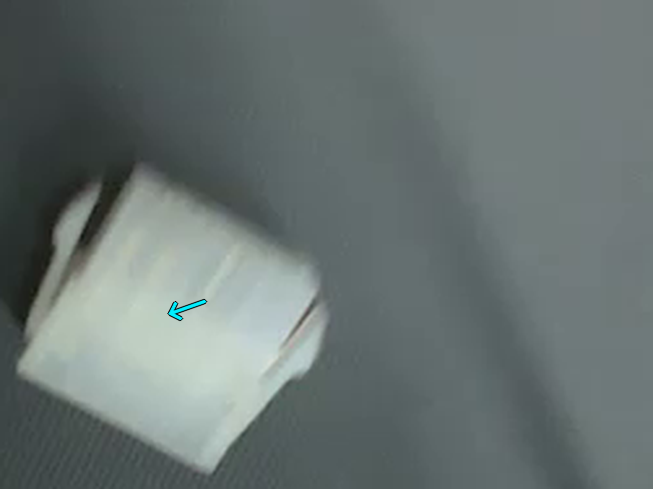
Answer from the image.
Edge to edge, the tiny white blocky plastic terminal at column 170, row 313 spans three centimetres.
